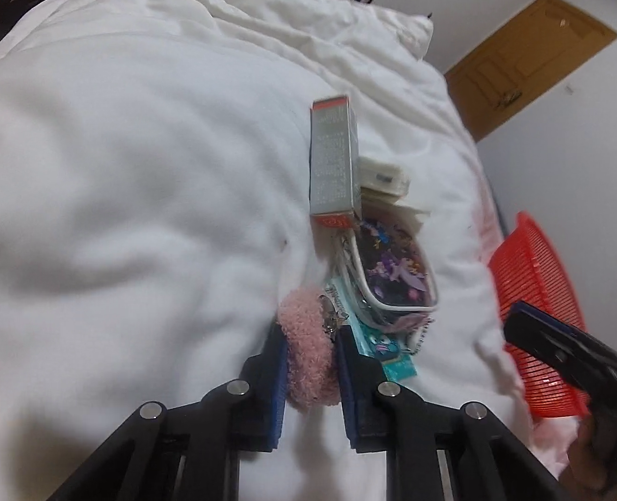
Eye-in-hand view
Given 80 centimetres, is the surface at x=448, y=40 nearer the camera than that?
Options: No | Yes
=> No
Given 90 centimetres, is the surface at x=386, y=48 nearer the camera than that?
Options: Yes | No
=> Yes
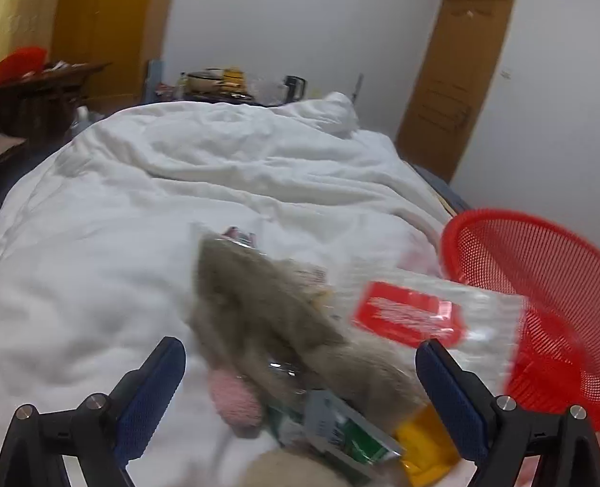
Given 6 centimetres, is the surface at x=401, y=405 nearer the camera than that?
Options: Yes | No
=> No
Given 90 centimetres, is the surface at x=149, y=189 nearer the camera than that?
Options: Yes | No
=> Yes
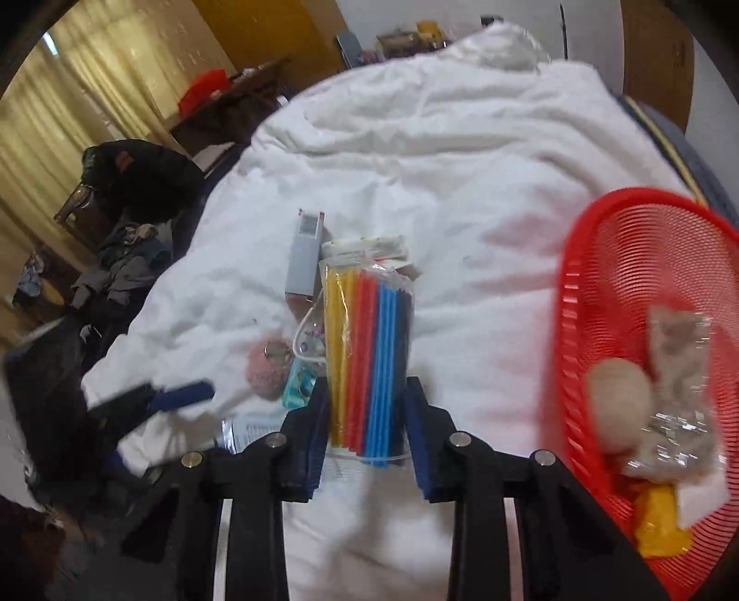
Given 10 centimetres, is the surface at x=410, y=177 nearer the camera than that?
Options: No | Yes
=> No
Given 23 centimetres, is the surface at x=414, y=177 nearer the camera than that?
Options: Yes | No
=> No
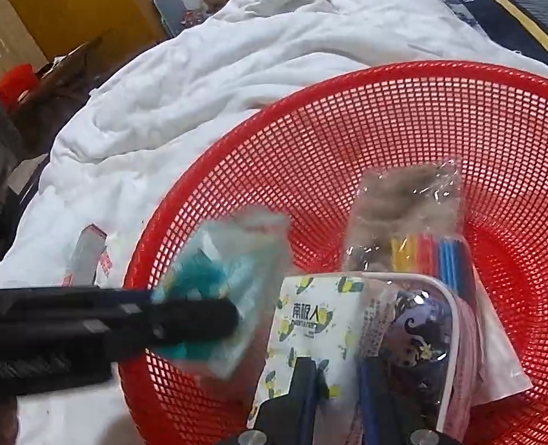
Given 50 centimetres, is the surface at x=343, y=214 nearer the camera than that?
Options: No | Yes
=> Yes
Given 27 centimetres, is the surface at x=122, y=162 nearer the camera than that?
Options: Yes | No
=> No
